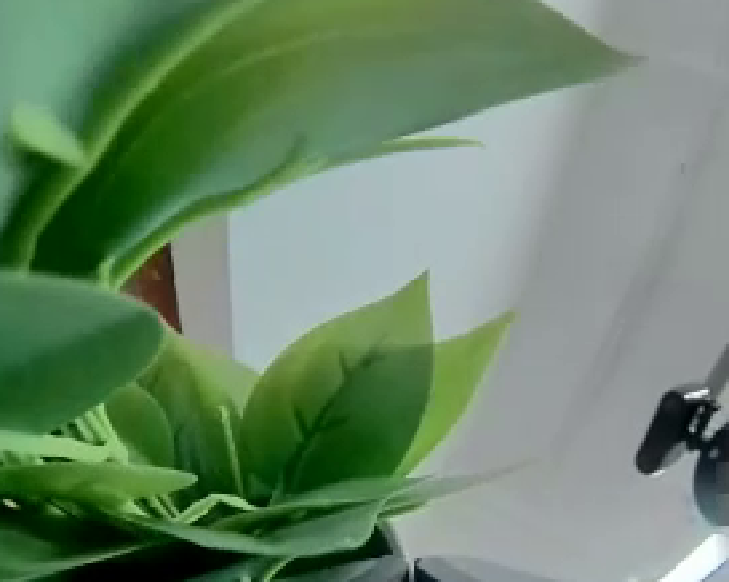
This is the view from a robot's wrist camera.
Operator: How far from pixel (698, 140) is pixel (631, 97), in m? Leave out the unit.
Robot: 0.32
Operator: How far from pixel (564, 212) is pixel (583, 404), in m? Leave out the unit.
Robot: 1.01
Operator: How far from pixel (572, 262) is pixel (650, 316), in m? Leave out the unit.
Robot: 0.45
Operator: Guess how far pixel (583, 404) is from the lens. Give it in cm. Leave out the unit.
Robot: 189
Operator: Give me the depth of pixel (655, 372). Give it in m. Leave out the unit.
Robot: 1.66
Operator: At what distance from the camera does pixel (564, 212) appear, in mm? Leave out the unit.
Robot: 1726
